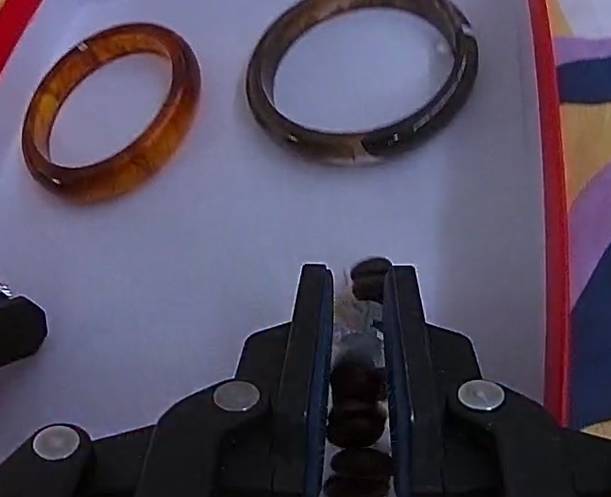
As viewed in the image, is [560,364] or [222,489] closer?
[222,489]

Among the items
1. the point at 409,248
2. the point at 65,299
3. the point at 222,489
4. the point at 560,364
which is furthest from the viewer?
the point at 65,299

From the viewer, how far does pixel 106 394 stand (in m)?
0.164

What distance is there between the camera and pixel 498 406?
7.7 centimetres

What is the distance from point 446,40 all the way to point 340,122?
0.046 m

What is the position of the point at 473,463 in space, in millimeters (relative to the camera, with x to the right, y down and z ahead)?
(21, 29, 72)

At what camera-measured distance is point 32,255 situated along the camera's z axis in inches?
7.50

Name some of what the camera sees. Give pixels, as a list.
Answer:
- beaded bracelet [358,419]
- amber bangle [112,117]
- brown bangle [363,84]

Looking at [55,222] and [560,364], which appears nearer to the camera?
[560,364]

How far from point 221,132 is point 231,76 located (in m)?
0.024

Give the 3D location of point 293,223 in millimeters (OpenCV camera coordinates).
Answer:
(-4, -7, 171)

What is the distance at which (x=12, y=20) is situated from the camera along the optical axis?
0.209m

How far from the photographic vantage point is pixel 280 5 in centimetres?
20.4

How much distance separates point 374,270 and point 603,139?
78 millimetres

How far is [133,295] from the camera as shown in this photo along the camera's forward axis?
17.5 cm

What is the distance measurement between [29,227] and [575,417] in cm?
18.4

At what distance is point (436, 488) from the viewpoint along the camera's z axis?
0.068m

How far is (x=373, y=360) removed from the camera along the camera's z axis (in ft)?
0.362
